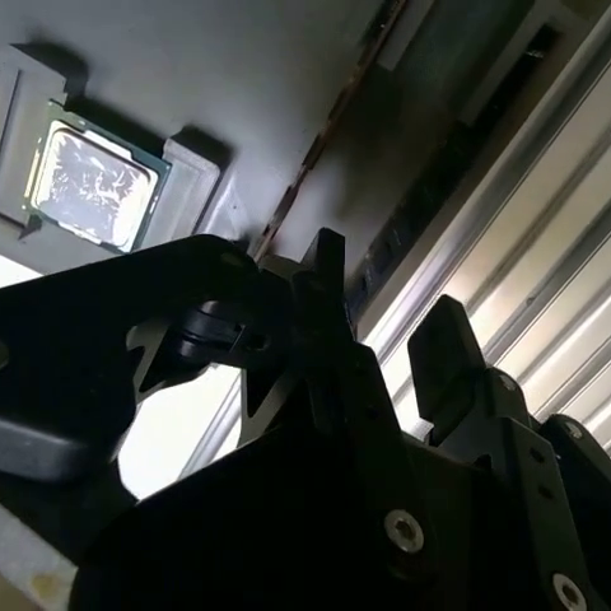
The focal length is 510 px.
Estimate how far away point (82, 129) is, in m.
0.147
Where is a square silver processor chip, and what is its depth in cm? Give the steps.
Pixel: (94, 191)
Edges: (40, 164), (148, 210)
Size in pixels = sqrt((148 - 40)^2 + (210 - 164)^2) = 117 px
Physical size: about 3.4 cm
Depth = focal length * physical size / size in pixels = 510 * 3.4 / 117 = 14.8 cm
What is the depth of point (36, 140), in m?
0.148
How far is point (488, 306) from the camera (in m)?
0.194
